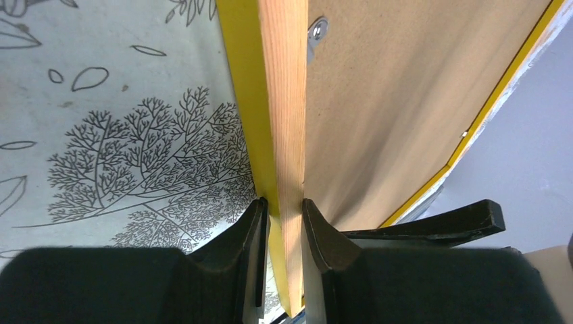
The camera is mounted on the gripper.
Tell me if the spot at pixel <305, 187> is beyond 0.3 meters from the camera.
no
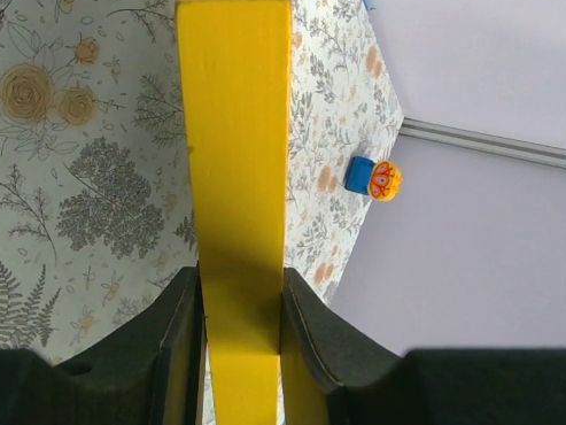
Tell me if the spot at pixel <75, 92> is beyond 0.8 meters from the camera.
no
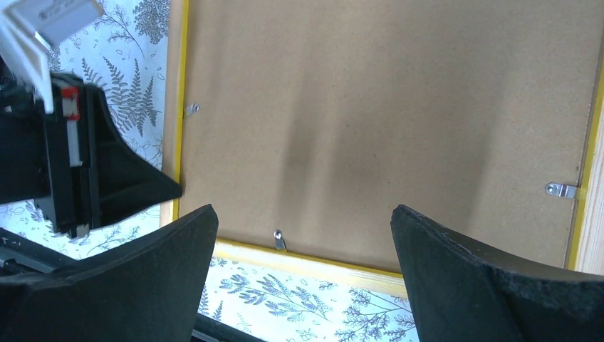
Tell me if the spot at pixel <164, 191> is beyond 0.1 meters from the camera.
yes
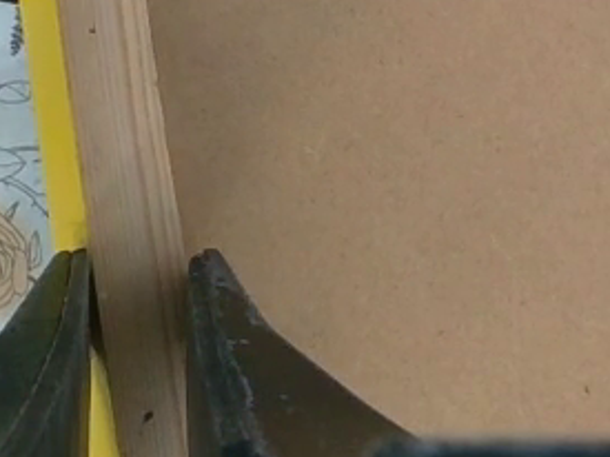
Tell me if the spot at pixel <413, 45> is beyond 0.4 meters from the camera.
no
